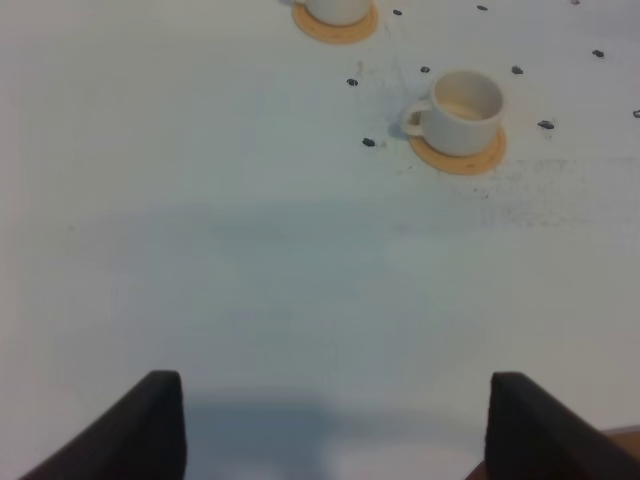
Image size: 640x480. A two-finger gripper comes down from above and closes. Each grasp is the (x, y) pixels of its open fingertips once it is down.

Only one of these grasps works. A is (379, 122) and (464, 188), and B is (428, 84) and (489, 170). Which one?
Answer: B

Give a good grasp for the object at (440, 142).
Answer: [[401, 110], [507, 146]]

